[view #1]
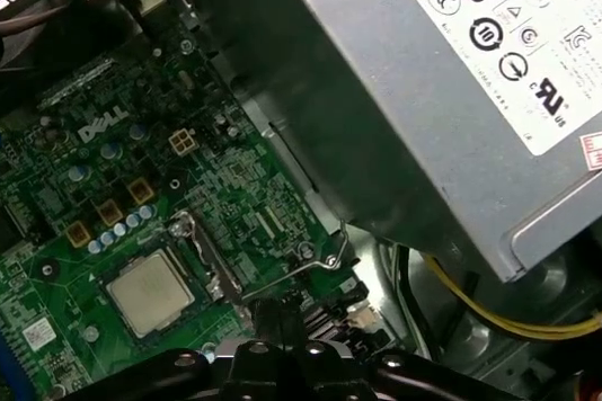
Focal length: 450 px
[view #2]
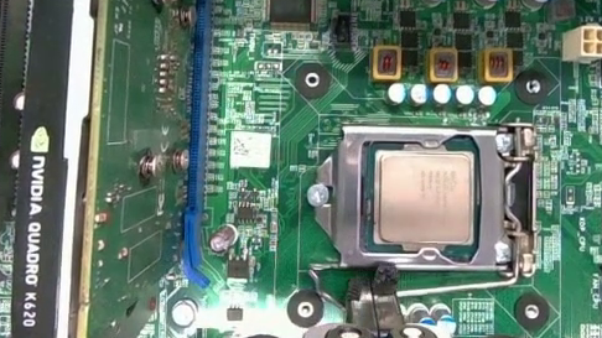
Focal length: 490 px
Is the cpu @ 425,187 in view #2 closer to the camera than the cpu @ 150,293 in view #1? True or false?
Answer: True.
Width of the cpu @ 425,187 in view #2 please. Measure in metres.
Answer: 0.031
